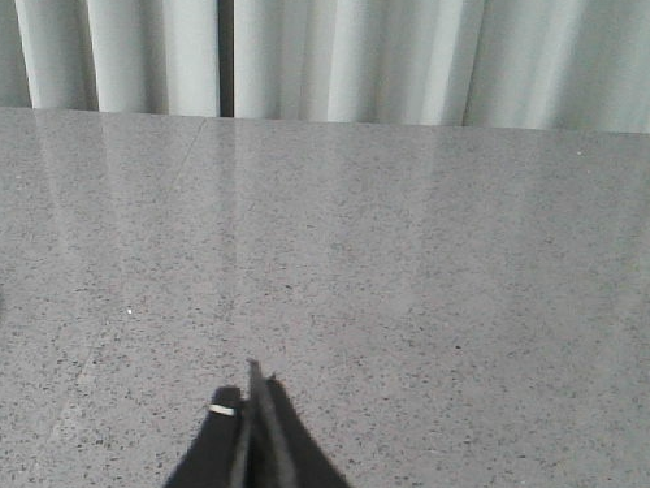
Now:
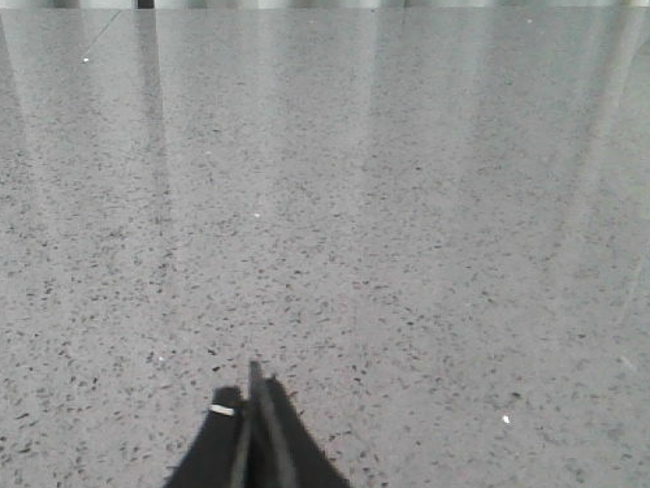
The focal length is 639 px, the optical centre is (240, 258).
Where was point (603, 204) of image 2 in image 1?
[610, 407]
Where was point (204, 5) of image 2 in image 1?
[279, 117]
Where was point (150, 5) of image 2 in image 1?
[230, 115]
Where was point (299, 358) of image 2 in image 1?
out of view
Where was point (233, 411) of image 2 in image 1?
on the gripper
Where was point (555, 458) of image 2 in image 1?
out of view
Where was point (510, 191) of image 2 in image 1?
[532, 384]
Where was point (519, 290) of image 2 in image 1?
out of view
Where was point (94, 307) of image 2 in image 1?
hidden
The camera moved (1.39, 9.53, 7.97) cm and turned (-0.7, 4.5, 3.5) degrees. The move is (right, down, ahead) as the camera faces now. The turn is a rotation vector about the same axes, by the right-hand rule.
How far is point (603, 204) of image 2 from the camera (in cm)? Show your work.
Same point in image 1: (610, 407)
Lens distortion: small
With the camera's turn undone = (610, 407) rotated by (0.7, -4.5, -3.5) degrees = (553, 373)
Parallax in y = 373 - 204 = 169 px
Pixels from centre = 373 - 258 = 115 px
Depth = (focal length * move down - pixels from centre * move ahead) / parallax = (639 * 9.53 - 115 * 7.97) / 169 = (6089.67 - 916.55) / 169 = 5173.12 / 169 = 30.6 cm
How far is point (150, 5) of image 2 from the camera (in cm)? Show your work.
Same point in image 1: (230, 115)
Lens distortion: small
With the camera's turn undone = (230, 115) rotated by (0.7, -4.5, -3.5) degrees = (171, 108)
Parallax in y = 108 - 5 = 103 px
Pixels from centre = 108 - 258 = -150 px
Depth = (focal length * move down - pixels from centre * move ahead) / parallax = (639 * 9.53 - (-150) * 7.97) / 103 = (6089.67 - (-1195.5)) / 103 = 7285.17 / 103 = 70.7 cm
